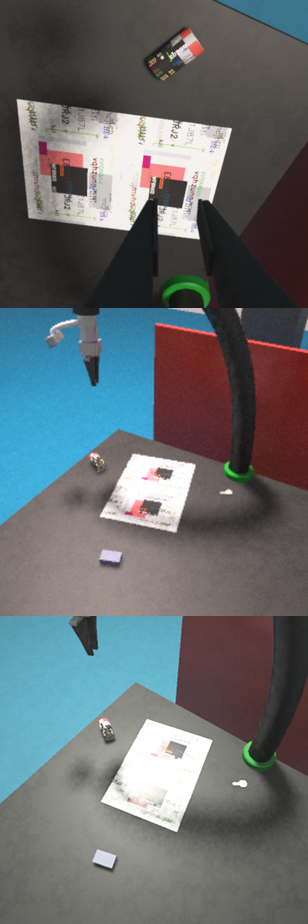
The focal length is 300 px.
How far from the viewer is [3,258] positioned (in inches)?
22.28

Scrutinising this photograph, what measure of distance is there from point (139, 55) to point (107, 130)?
0.114m

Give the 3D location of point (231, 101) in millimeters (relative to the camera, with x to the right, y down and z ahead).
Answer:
(103, -70, 400)

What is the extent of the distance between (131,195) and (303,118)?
0.902 ft

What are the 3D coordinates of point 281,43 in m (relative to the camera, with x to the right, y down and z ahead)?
(0.155, -0.133, 0.362)

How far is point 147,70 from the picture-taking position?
0.387 meters

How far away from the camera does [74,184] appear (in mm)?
477

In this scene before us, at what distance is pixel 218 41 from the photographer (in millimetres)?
365

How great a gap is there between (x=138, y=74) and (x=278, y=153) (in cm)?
22.8

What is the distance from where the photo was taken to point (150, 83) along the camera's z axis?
1.295 feet

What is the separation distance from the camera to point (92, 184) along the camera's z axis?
1.562ft

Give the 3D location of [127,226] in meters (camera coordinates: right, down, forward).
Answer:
(-0.045, 0.124, 0.514)

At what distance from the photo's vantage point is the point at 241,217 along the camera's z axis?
1.612 feet

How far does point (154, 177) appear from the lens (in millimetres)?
463

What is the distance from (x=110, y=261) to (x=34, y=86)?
0.333 meters

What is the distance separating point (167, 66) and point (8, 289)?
1.788 feet

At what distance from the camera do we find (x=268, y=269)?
0.866 m
